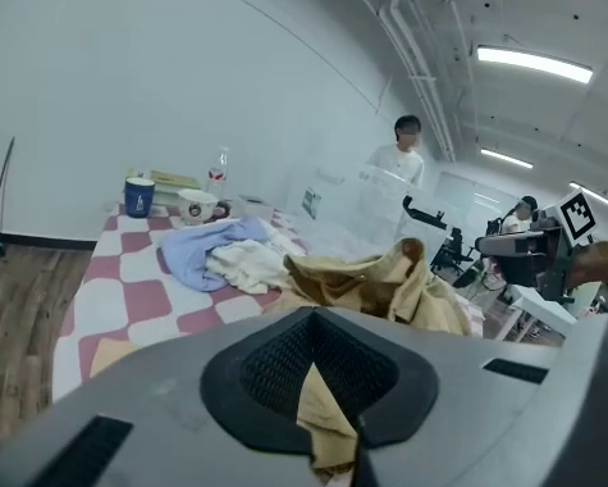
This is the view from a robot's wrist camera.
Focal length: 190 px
Let me know the depth of pixel <182, 200>. Answer in meters. No need to be exact. Return JSON. -> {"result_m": 0.4}
If I'm looking through this camera, how far away is pixel <369, 124>, in meters? No need to be exact. Return JSON. -> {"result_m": 2.2}
which is deeper pixel <327, 101> or pixel <184, 310>
Return JSON. -> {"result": "pixel <327, 101>"}
How far from pixel <184, 310> is pixel <369, 124>, in meters? No need to be exact. Return JSON. -> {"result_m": 2.8}
Looking at this photo, what's the depth of pixel <453, 76>, in meters? No need to be exact. Return JSON. -> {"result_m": 2.1}
please estimate depth for pixel <298, 81>
Answer in meters. No need to be exact. Return JSON. -> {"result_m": 1.4}
